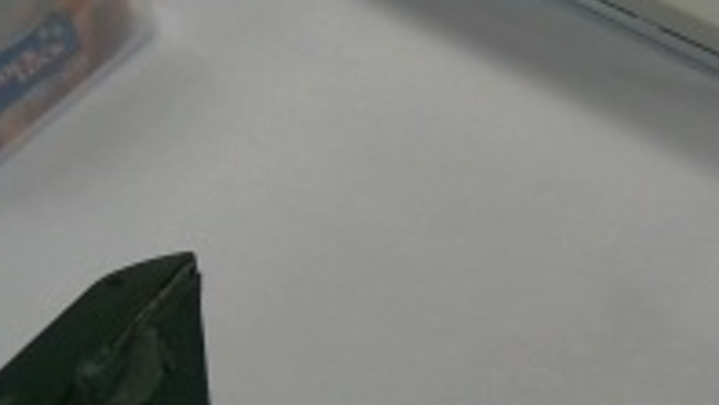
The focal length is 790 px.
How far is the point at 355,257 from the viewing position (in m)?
0.216

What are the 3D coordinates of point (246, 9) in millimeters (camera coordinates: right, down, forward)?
(-38, -66, 282)

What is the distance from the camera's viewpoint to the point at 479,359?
195mm

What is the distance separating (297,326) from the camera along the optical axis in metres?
0.204

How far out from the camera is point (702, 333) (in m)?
0.196

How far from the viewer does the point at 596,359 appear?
7.62 inches

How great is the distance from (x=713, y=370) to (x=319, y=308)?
102mm

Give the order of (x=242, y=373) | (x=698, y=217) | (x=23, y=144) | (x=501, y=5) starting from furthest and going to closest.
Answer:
(x=501, y=5), (x=23, y=144), (x=698, y=217), (x=242, y=373)

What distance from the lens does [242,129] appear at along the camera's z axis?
24.7 cm

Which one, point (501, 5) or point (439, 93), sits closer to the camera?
point (439, 93)

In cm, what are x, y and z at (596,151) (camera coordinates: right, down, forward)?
(7.2, -1.5, 23.5)

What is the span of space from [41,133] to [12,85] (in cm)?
2.0

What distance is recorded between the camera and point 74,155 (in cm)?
24.4

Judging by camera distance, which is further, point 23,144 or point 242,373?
point 23,144

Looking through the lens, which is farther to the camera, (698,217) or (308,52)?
(308,52)

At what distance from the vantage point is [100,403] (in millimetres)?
73

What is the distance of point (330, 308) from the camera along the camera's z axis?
0.207 meters

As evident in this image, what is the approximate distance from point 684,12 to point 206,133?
15.8 cm

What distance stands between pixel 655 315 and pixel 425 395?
0.212 feet

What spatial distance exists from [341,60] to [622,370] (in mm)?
134

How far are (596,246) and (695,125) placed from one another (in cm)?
5.9

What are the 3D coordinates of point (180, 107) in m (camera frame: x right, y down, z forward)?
(-0.055, -0.029, 0.254)

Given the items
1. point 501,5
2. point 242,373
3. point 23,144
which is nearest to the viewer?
point 242,373
